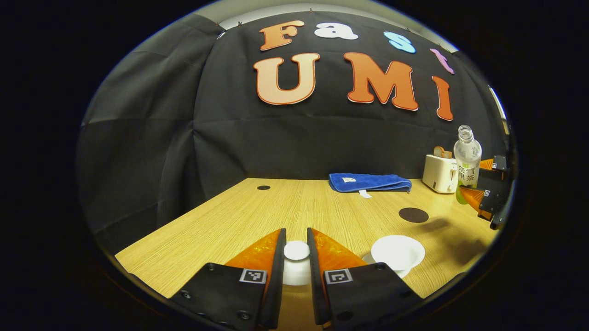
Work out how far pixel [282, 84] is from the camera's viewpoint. 57.6cm
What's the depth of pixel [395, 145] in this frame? 56.4cm
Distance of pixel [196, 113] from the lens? 57.3cm
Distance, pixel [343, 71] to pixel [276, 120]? 41.6cm
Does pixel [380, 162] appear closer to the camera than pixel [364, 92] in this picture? No
